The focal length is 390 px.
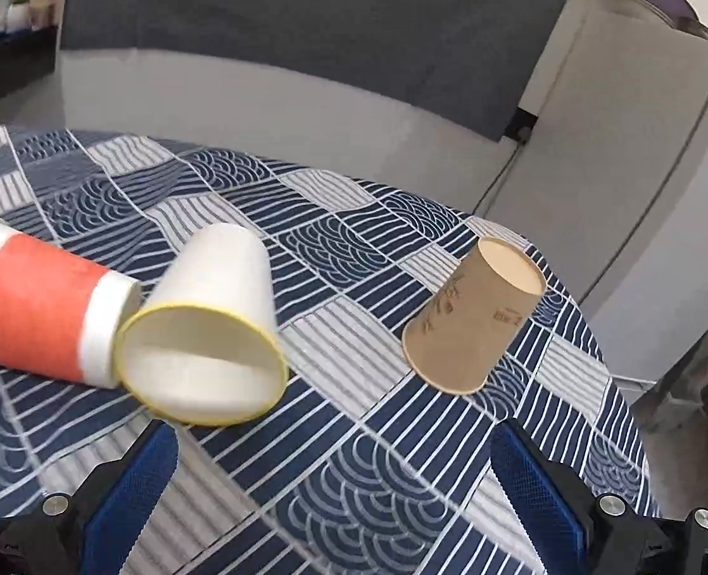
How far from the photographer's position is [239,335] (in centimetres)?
14.9

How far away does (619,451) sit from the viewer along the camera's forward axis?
10.02 inches

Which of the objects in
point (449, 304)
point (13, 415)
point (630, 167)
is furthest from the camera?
point (630, 167)

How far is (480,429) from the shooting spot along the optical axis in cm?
22.8

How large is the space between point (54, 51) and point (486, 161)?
1.175 meters

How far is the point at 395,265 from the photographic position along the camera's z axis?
12.95 inches

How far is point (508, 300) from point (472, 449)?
0.092 meters

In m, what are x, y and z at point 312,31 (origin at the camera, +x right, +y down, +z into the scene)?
(-0.080, -0.563, 0.716)

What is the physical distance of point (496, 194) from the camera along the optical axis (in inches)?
39.52

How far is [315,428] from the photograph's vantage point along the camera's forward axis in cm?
19.1

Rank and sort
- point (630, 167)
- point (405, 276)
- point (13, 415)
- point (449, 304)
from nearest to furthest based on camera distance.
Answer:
point (13, 415), point (449, 304), point (405, 276), point (630, 167)

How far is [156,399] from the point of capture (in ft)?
0.523

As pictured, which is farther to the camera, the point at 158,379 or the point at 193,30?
the point at 193,30

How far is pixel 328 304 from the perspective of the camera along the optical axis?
26.3 cm

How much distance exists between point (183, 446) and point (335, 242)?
0.211 m

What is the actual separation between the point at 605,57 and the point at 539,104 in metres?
0.242

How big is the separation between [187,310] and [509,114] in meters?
0.971

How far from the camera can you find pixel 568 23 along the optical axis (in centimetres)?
69.0

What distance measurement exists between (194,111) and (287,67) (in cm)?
24.6

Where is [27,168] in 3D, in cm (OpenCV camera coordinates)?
(-31.0, -12.4, 26.4)

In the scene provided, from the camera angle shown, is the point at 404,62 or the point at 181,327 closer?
the point at 181,327

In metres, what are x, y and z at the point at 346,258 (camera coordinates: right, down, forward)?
(-0.006, -0.023, 0.312)
